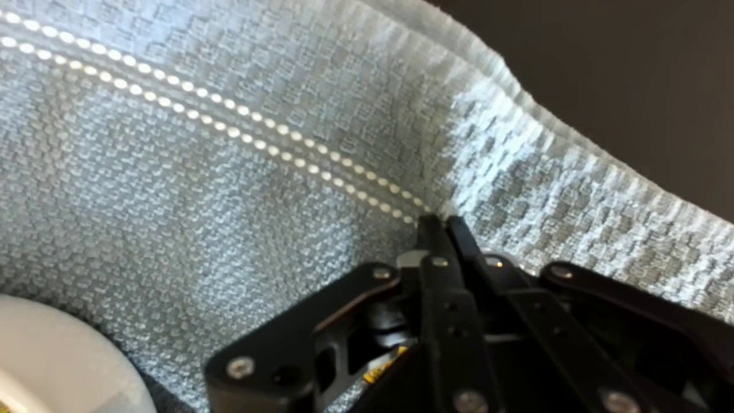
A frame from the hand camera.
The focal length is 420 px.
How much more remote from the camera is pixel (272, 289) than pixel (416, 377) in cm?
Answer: 8.3 cm
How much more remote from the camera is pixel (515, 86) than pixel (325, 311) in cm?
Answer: 6.1 cm
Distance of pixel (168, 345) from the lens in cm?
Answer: 16.1 cm
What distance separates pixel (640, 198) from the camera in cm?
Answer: 17.6 cm
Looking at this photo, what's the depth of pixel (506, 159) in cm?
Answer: 16.5 cm
